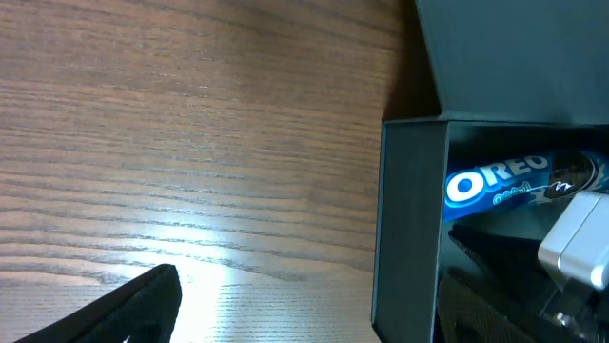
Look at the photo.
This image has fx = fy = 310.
Which side edge of the image, right or left, would the blue wrapper reach if pushed sideways along the longest route out?
Answer: Left.
To move the lid toward the middle of the image, do I slide it left or right?
Answer: Left.
Is 'go right' good advice for getting the gripper to the lid, judging by the camera view?
Answer: Yes.
Sweeping your eyes across from the left edge, would the blue wrapper be seen before or after the midpoint?
Answer: After.
